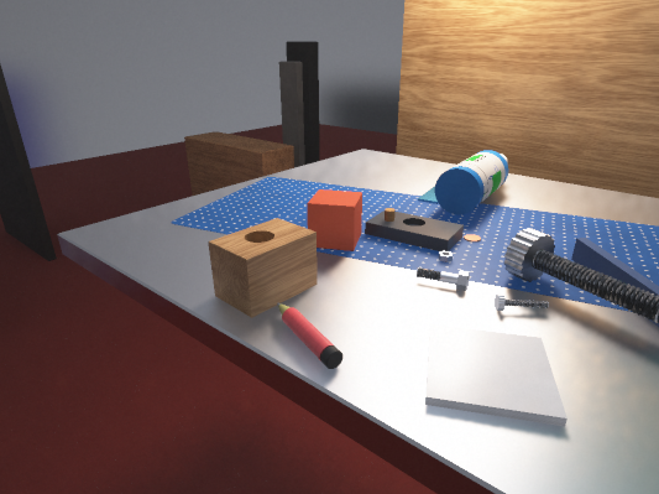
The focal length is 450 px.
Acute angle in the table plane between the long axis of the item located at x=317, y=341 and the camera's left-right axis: 58°
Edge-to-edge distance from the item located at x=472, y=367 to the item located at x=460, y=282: 6.7 cm
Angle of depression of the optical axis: 24°
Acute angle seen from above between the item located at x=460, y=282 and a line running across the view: 24°
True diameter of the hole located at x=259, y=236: 2.7 cm
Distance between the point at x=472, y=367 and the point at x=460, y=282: 11.6 cm
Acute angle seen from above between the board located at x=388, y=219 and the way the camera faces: 57°
